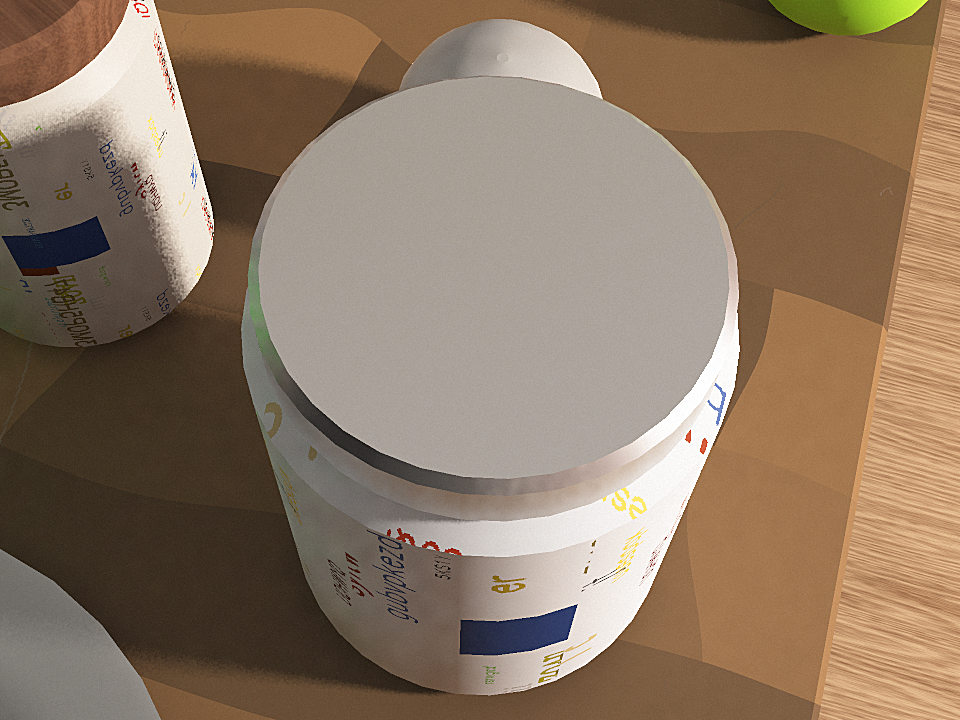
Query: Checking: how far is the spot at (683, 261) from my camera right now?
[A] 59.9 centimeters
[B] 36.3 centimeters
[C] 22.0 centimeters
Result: C
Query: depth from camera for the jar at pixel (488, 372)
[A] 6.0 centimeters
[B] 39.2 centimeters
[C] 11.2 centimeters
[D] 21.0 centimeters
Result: D
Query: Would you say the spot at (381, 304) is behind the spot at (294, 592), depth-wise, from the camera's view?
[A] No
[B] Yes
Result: A
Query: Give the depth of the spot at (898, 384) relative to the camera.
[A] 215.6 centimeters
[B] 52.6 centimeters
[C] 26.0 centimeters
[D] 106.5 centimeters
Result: D
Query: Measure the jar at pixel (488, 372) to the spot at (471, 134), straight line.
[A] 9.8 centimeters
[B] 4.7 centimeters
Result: B
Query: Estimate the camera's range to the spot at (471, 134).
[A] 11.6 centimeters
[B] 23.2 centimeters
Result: B
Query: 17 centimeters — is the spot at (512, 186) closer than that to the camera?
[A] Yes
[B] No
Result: B
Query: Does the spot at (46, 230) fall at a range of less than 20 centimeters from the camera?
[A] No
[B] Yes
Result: A
